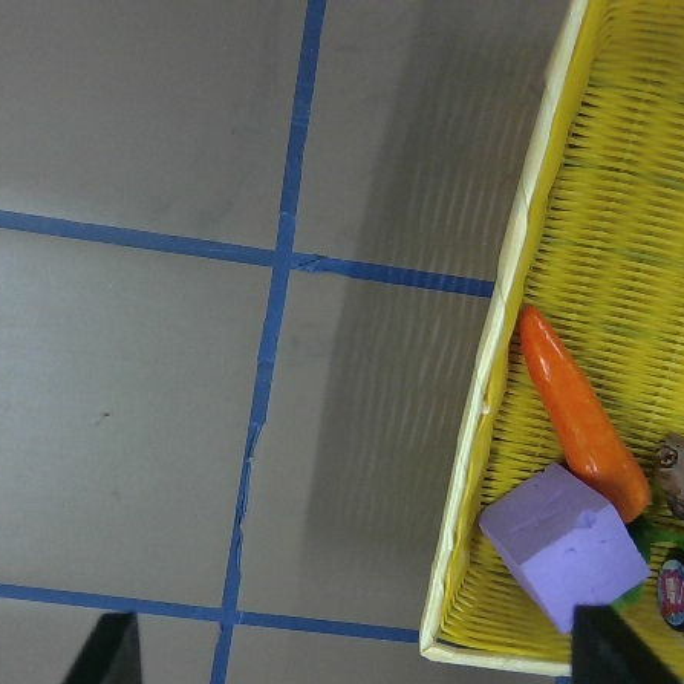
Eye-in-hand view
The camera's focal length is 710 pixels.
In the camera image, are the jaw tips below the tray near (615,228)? yes
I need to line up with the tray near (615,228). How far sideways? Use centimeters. 16.9 centimeters right
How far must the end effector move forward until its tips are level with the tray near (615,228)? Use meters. 0.265 meters
